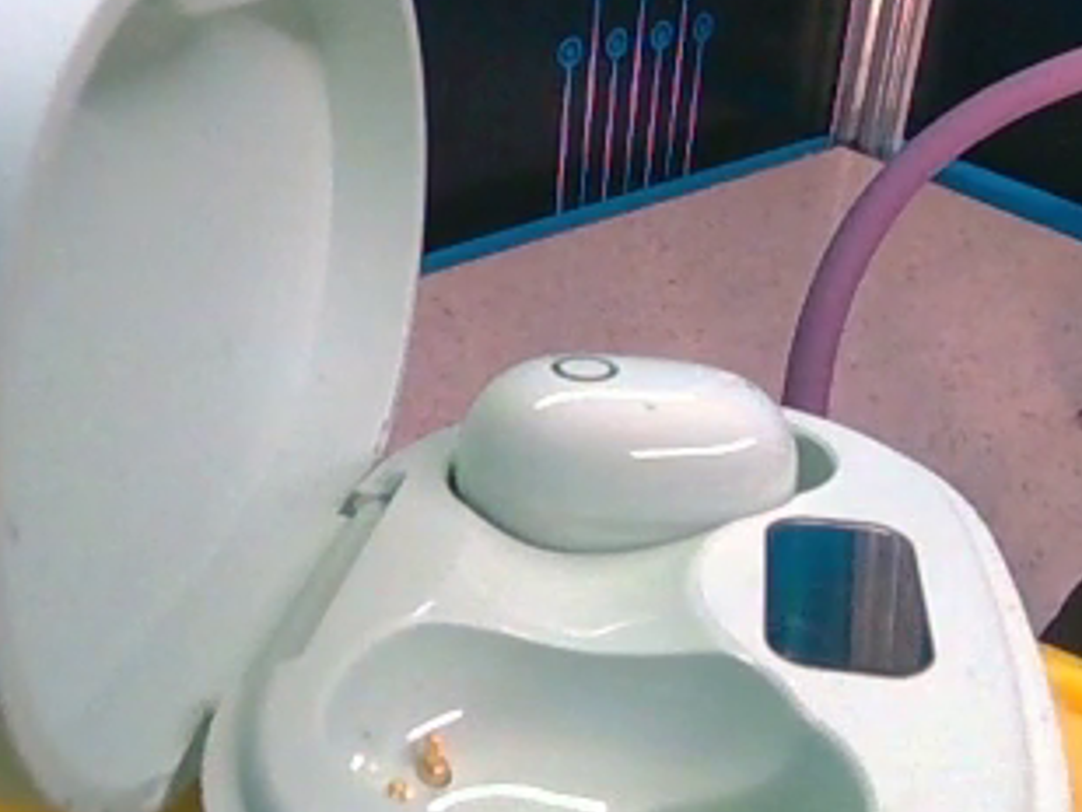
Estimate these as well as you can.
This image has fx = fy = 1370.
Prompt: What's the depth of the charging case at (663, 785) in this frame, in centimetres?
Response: It's 6.3 cm away.

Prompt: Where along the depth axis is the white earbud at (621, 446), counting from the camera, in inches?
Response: Roughly 3.1 in.

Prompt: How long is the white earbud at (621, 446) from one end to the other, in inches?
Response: Roughly 0.8 in.

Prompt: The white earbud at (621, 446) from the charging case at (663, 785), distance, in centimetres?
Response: Just about 2.1 cm.

